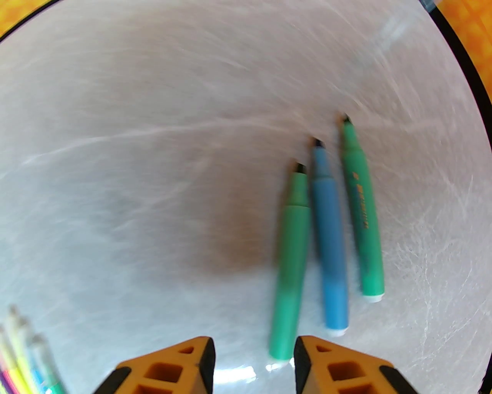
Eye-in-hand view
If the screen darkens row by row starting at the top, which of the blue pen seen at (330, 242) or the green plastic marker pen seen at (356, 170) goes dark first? the green plastic marker pen
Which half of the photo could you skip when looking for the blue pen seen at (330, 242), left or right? left
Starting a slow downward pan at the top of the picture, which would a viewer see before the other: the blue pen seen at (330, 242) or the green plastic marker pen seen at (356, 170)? the green plastic marker pen
